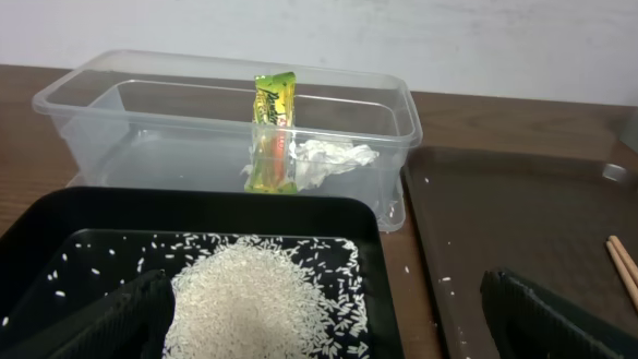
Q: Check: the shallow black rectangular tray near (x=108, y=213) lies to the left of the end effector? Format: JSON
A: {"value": true}
